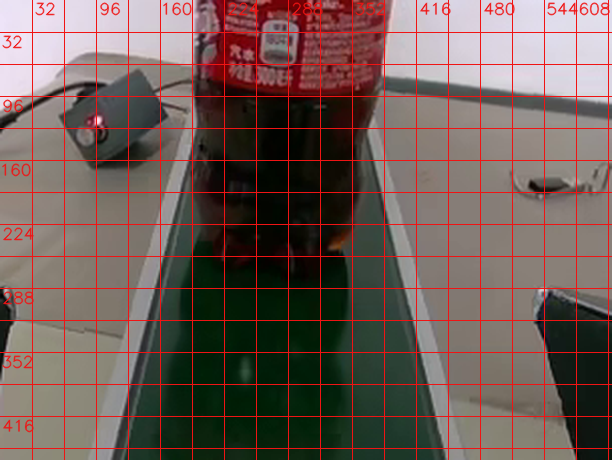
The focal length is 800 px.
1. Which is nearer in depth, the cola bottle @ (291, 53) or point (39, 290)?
The cola bottle @ (291, 53)
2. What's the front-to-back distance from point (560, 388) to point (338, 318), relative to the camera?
15.4 cm
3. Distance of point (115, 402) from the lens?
20.9 cm
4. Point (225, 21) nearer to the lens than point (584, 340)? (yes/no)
No
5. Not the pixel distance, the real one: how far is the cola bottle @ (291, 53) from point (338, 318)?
8.4 cm
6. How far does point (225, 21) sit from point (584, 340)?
18.5 cm
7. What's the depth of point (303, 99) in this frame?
25.6 cm
